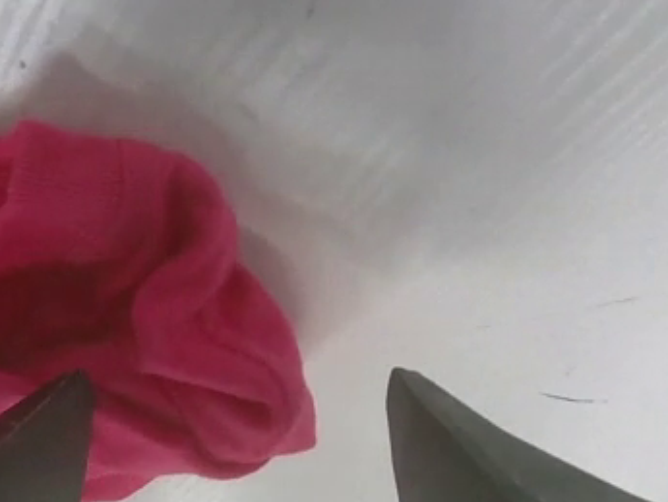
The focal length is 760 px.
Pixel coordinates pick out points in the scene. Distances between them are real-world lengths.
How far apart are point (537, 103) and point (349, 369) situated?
0.280 feet

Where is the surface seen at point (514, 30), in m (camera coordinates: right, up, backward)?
(0.031, 0.038, -0.136)

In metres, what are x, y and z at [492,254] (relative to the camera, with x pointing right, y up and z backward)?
(0.035, 0.000, -0.172)

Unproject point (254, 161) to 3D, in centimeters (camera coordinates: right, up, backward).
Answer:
(-1.6, 1.8, -14.9)

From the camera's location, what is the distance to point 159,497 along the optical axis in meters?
0.25

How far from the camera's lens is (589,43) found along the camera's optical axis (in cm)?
13.9

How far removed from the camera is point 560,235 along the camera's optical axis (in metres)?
0.17

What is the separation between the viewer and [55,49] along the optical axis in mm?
128

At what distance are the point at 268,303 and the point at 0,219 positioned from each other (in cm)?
5.5

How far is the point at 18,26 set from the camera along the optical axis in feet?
0.41

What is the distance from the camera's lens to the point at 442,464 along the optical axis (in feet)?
0.36

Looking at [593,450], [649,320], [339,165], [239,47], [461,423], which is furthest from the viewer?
[593,450]

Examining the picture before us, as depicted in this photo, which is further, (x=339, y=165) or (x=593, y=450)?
(x=593, y=450)

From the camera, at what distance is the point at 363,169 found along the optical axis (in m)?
0.15

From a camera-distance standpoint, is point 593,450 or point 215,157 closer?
point 215,157

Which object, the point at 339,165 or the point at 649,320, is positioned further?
the point at 649,320

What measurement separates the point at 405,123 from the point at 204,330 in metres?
0.06

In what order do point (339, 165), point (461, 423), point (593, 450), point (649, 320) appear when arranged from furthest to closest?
point (593, 450) > point (649, 320) > point (339, 165) > point (461, 423)

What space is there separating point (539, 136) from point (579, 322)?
58 millimetres

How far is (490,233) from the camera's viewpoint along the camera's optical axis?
16.7cm

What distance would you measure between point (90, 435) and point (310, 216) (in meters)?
0.06

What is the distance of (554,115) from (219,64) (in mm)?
64

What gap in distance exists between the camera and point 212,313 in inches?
5.58
